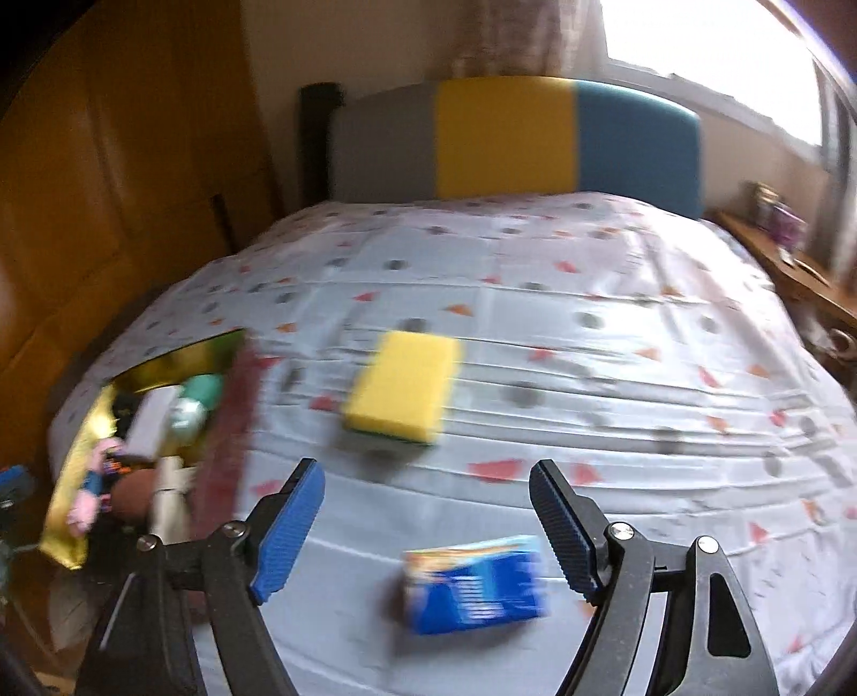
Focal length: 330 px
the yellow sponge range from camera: 0.256 m.
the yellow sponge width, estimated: 0.076 m.
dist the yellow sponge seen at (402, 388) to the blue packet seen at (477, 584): 0.154 m.
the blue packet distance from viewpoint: 0.150 m.
